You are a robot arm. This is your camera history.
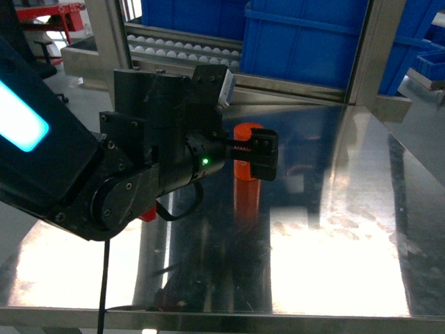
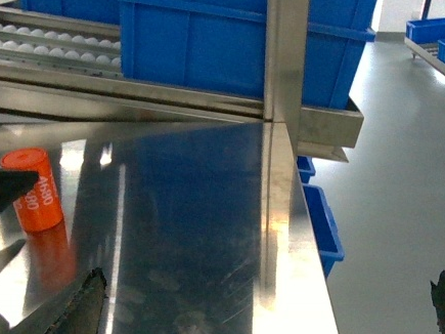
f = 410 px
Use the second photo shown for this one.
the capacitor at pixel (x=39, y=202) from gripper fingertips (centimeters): 41
